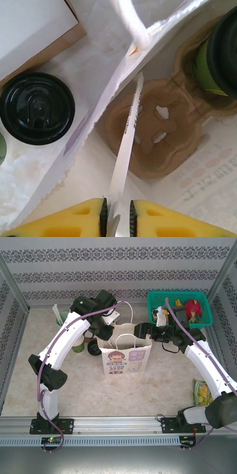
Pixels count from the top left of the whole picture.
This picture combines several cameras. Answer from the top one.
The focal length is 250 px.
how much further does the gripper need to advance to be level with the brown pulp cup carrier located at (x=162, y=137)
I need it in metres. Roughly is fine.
0.22 m in the pointing direction.
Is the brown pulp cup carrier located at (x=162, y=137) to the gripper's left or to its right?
Right, that's it.
